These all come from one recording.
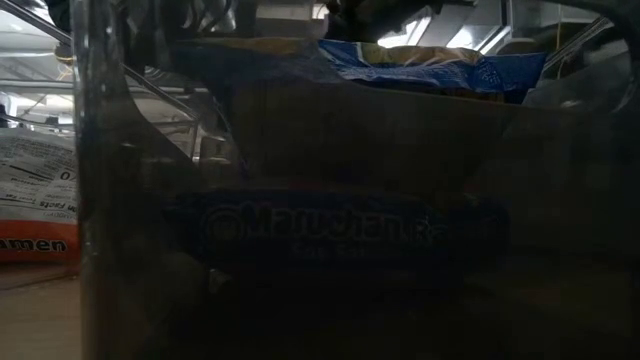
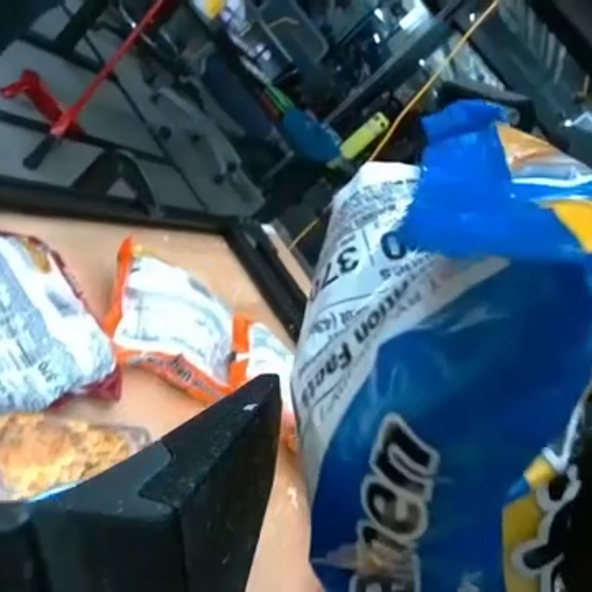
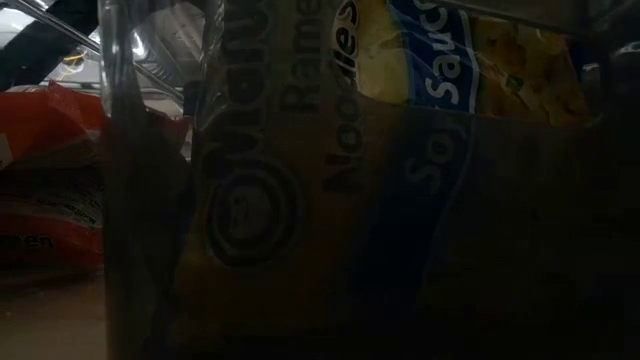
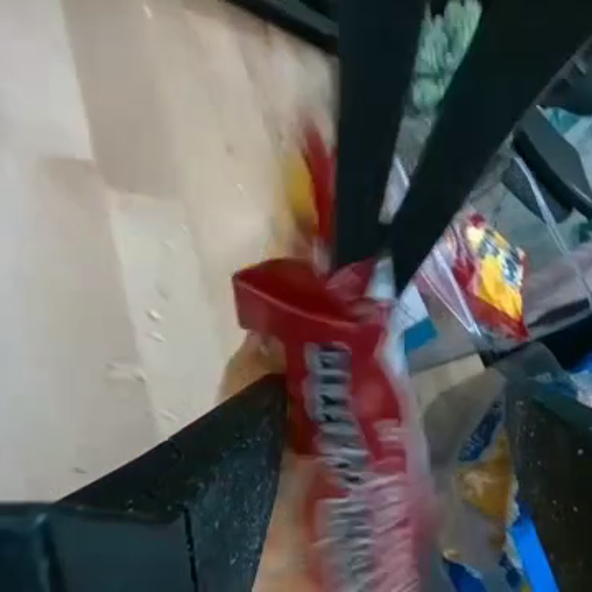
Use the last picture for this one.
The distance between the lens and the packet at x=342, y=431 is 4 inches.
